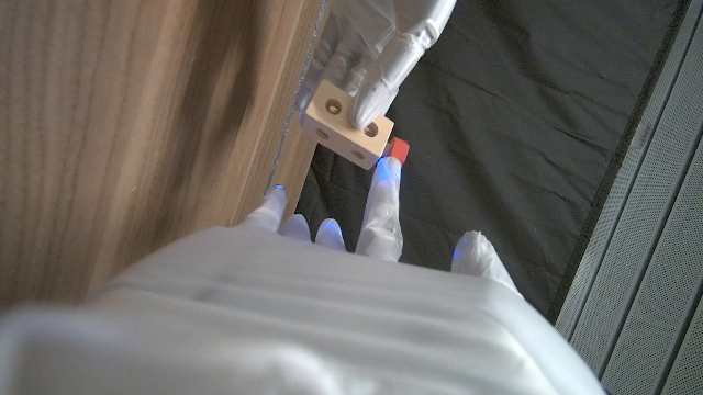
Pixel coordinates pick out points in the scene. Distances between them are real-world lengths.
est. distance pixel (626,377) to pixel (152,229) = 1806 mm.
est. distance pixel (207,157) to pixel (544,175) = 816 mm.
est. distance pixel (599,60) to pixel (285,140) = 873 mm.
depth to pixel (544,175) = 691 mm.
pixel (207,157) depth beyond pixel (152,229) = 37 mm.
